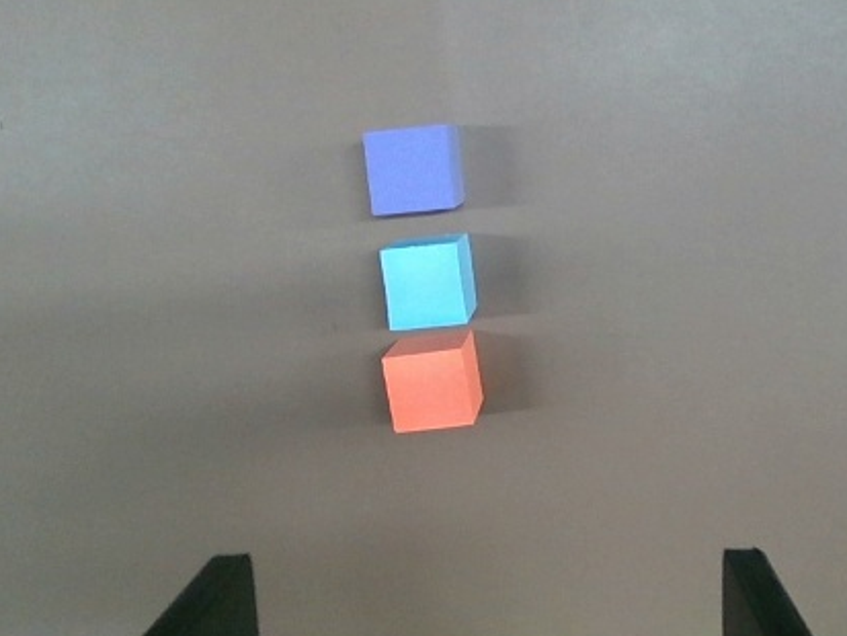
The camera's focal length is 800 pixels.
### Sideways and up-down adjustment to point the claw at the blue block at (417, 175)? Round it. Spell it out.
left eight centimetres, up eight centimetres

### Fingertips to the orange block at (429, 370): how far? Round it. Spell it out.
forty-four centimetres

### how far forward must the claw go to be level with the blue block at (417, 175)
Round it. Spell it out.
forty-two centimetres

